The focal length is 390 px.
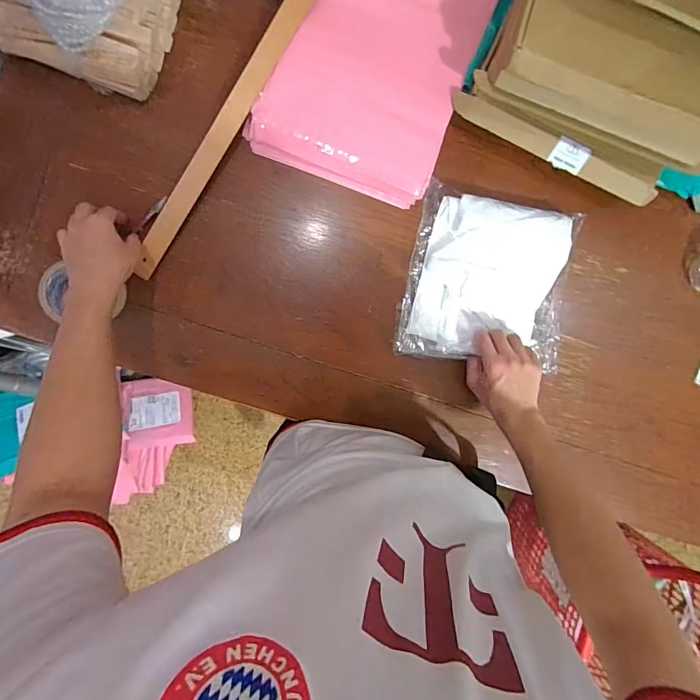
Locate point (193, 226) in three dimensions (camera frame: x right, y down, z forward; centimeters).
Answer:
(-23.7, -19.1, 58.4)

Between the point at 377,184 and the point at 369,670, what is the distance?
55.8cm

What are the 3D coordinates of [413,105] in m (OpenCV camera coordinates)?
(0.094, -0.365, 0.549)

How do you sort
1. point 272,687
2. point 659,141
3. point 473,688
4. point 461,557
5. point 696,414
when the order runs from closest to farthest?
point 272,687 → point 473,688 → point 461,557 → point 659,141 → point 696,414

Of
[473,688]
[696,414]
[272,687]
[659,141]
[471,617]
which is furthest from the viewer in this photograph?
[696,414]

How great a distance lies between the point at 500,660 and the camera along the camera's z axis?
25.1cm

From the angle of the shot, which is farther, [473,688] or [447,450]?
[447,450]

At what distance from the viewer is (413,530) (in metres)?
0.353

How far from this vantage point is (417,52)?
531mm

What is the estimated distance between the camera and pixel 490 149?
1.866 ft

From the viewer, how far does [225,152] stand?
0.561m

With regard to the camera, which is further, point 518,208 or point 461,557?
point 518,208

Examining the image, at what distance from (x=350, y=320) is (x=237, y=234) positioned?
0.722ft

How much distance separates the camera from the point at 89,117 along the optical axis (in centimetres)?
56.6

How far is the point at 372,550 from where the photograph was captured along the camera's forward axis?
0.305 meters

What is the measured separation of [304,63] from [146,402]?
3.643 feet

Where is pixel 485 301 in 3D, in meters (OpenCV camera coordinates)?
(0.206, -0.076, 0.589)

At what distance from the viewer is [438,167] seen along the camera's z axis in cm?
60.6

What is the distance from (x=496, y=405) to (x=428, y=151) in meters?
0.386

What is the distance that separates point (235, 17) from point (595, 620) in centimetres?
86.9

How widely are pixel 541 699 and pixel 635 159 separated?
624 mm

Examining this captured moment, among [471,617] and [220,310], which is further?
[220,310]

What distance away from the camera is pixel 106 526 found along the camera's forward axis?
0.343 metres
